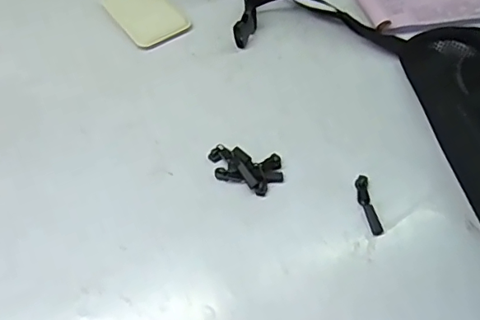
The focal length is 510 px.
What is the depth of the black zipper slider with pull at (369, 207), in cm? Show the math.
Opposite edges: (358, 175), (377, 236)
Real size: about 5.4 cm
Size in the image = sqrt((377 - 358)^2 + (236 - 175)^2) = 64 px
Distance = focal length * real size / size in the image = 510 * 5.4 / 64 = 43.0 cm
